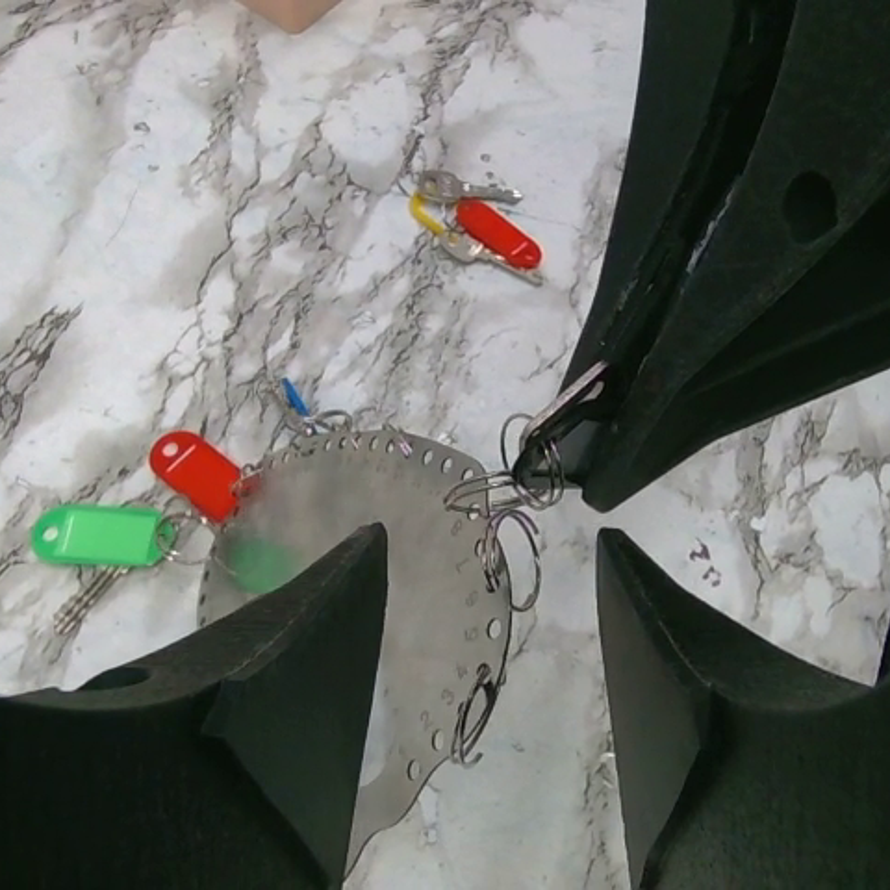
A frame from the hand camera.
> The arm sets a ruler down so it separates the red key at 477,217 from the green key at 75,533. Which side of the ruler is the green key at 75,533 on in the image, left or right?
left
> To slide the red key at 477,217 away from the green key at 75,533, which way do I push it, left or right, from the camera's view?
right
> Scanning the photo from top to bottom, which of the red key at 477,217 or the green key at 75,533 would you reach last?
the green key
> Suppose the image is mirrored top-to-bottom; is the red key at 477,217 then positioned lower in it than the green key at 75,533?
yes
